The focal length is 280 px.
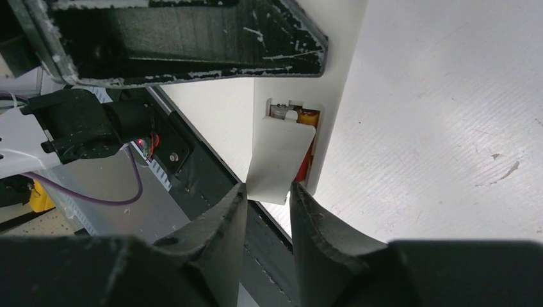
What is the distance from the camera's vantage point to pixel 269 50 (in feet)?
0.283

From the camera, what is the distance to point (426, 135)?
0.247 metres

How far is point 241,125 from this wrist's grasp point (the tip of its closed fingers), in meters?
0.217

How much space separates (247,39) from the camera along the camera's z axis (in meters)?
0.084

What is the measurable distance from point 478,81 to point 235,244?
0.235 meters

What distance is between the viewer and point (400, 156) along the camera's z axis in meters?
0.265

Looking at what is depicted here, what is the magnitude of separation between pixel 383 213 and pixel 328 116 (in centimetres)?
21.6

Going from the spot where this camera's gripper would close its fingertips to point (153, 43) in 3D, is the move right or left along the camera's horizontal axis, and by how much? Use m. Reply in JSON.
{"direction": "left", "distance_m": 0.035}

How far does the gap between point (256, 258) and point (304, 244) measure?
35.6 cm

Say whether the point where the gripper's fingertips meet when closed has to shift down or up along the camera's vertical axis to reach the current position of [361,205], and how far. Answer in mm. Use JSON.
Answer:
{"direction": "down", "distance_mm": 40}

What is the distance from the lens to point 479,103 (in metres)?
0.220

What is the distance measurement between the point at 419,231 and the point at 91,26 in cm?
30.7

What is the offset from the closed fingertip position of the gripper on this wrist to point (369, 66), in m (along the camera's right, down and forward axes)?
(0.097, -0.099, 0.105)

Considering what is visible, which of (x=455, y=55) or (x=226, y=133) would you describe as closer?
(x=455, y=55)

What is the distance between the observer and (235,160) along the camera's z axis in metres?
0.379

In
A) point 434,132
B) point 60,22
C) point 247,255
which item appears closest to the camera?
point 60,22

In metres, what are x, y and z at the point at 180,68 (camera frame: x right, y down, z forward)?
(-0.028, -0.028, 0.089)

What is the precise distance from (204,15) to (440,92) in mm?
225

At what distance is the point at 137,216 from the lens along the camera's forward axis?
558 mm

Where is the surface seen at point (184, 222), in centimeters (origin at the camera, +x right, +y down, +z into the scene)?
(-14.8, 12.3, 48.4)

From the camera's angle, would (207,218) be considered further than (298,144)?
No

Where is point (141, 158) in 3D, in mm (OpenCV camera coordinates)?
(-223, 10, 487)

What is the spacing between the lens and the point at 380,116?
0.264 m

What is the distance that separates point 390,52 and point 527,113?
0.114 meters

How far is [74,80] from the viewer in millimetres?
84

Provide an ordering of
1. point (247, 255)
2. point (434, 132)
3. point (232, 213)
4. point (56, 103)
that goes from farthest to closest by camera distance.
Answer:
point (247, 255), point (56, 103), point (434, 132), point (232, 213)
